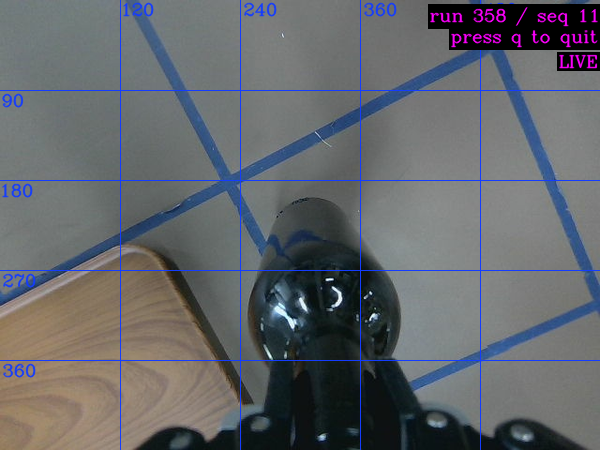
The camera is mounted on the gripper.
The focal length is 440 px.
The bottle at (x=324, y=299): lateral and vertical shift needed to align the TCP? Move 0.2 cm to the left and 2.5 cm up to align with the bottle at (x=324, y=299).
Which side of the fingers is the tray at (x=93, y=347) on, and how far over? Around 20.7 cm to the left.
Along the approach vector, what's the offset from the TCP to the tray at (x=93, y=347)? Roughly 23.6 cm ahead of the tips.
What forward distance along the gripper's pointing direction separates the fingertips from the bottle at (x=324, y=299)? Around 2.2 cm forward.
